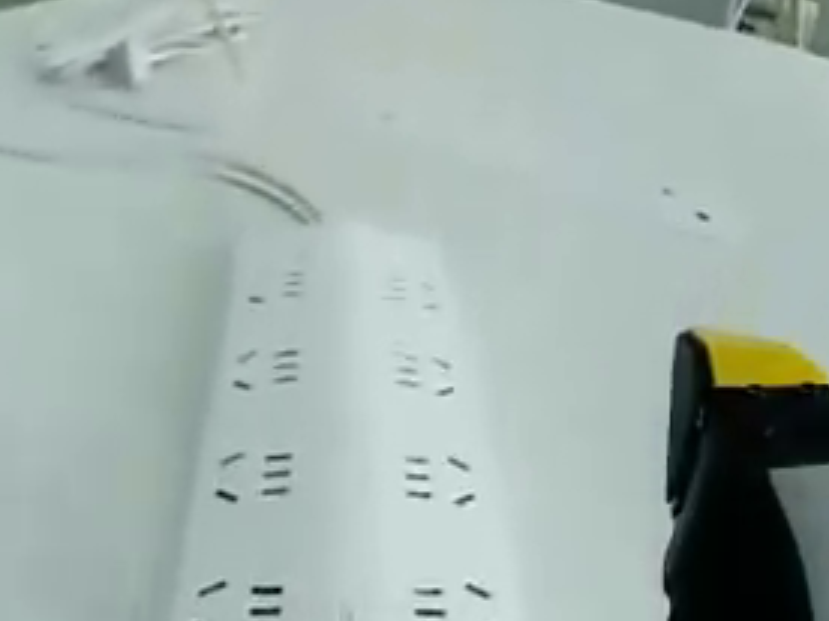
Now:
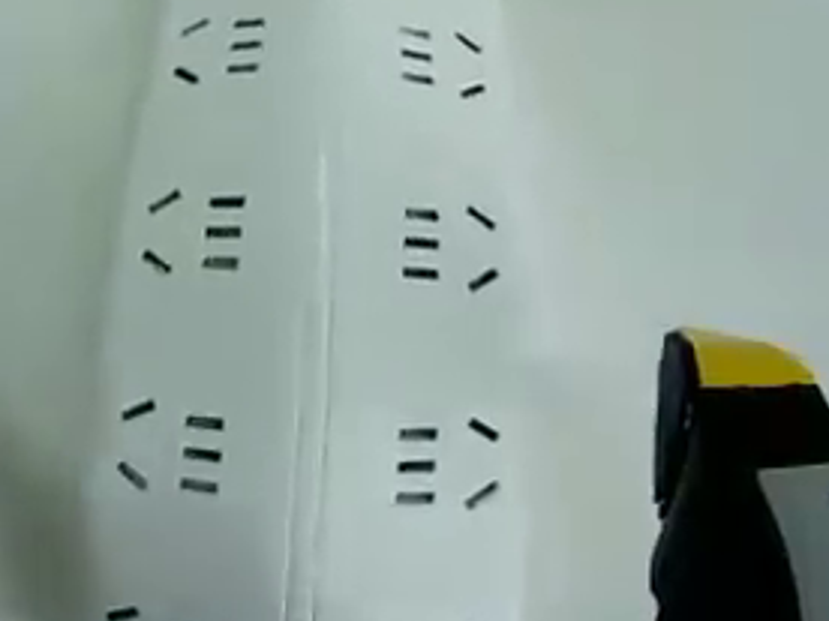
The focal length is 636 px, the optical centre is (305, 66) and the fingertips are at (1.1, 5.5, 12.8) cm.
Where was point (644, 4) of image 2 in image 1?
[552, 271]
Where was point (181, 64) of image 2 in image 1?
[252, 294]
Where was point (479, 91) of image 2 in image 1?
[436, 307]
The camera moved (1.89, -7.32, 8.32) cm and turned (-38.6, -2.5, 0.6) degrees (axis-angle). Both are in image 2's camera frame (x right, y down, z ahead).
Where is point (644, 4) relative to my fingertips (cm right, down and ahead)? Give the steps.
In image 1: (552, 271)
Lens distortion: too large to triangulate
Depth by eye: about 18.7 cm
Right of the camera: about 11.1 cm
Down from the camera: about -2.0 cm
Offset = (right, down, depth) - fingertips = (11.1, -2.0, 18.7) - (1.1, 5.5, 12.8) = (10.0, -7.5, 5.9) cm
If I closed now, would that point be between the fingertips? no
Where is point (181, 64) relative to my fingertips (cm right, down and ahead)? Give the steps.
In image 1: (252, 294)
Lens distortion: small
Corrected for the turn = (252, 294) rotated by (38.6, 2.5, -0.6) degrees = (281, -151)
Parallax in y = -151 - 64 = -215 px
Pixels from centre = -151 - 66 = -217 px
Depth = (focal length * move down - pixels from centre * move ahead) / parallax = (636 * (-7.32) - (-217) * 8.32) / (-215) = (-4655.52 - (-1805.44)) / (-215) = -2850.08 / (-215) = 13.3 cm
Right of the camera = (x - centre x) * depth / focal length = (181 - 305) * 13.3 / 636 = -2.6 cm
Down from the camera = (y - centre y) * depth / focal length = (64 - 66) * 13.3 / 636 = 0.0 cm
Offset = (right, down, depth) - fingertips = (-2.6, 0.0, 13.3) - (1.1, 5.5, 12.8) = (-3.7, -5.5, 0.5) cm
If I closed now, would that point be between the fingertips? no
